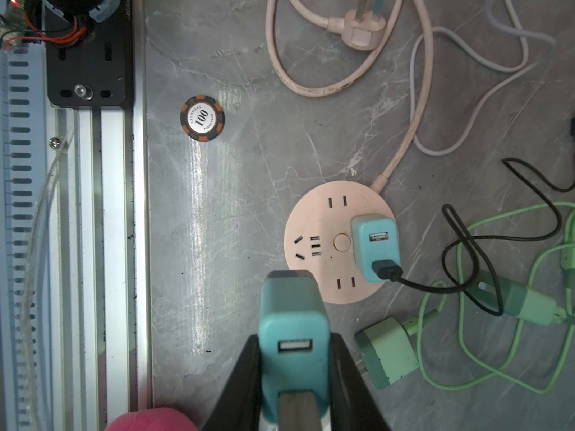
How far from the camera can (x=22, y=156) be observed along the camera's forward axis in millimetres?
230

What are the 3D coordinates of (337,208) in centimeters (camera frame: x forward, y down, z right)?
(20.5, -0.6, 4.3)

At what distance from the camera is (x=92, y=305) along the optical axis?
0.785ft

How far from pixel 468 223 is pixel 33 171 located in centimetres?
41.8

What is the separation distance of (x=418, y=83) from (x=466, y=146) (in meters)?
0.07

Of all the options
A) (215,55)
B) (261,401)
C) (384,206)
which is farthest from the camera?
(215,55)

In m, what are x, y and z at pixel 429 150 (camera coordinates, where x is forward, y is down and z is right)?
(0.230, -0.059, 0.140)

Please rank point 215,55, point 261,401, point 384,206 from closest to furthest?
point 261,401 < point 384,206 < point 215,55

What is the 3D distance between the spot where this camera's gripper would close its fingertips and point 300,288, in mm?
22

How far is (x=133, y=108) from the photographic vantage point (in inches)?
9.08

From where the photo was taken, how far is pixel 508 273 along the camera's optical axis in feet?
0.78

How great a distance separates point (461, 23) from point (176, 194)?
318 millimetres

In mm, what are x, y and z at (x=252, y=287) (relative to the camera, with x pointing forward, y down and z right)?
(237, 65, -33)

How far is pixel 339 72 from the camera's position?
8.99 inches

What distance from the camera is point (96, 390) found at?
0.795ft

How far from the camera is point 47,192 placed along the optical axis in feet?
0.76

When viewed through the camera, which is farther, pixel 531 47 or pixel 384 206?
pixel 531 47

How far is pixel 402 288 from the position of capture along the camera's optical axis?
23.8 centimetres

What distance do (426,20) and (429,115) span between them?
78 millimetres

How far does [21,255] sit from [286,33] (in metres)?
0.32

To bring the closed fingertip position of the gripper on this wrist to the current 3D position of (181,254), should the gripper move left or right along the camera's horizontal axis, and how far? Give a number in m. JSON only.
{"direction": "left", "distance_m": 0.105}

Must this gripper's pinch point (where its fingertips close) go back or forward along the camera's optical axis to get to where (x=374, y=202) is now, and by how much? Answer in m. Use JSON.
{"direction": "forward", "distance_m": 0.109}

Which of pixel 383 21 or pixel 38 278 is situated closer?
pixel 383 21

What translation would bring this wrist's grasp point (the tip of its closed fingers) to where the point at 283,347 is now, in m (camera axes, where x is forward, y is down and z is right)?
(-0.010, -0.006, -0.006)

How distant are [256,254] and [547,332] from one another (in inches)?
12.15

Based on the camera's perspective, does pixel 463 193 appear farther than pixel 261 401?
Yes

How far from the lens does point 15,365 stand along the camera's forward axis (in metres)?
0.24
